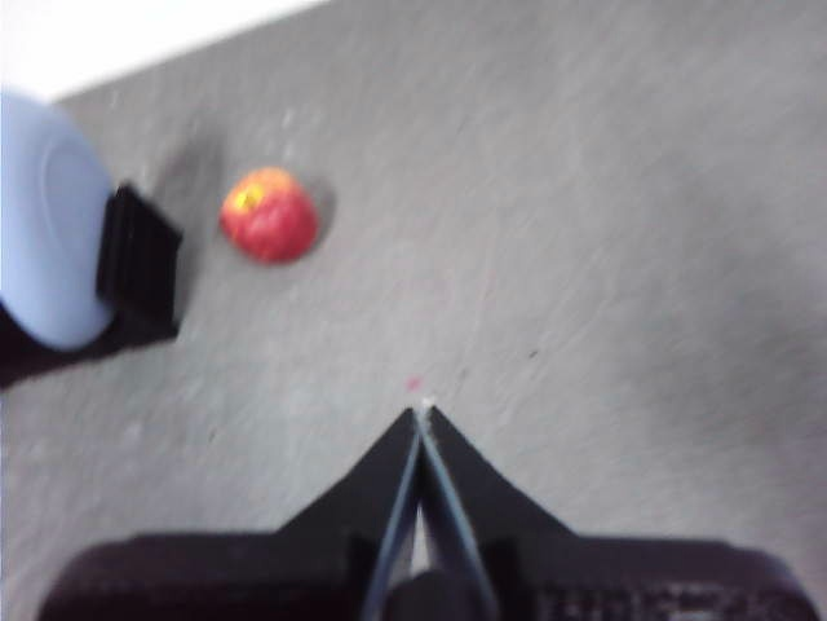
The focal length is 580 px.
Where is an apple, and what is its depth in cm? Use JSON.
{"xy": [268, 219], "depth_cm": 45.7}
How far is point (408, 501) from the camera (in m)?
0.103
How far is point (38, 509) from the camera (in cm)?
45.5
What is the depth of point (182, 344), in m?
0.498
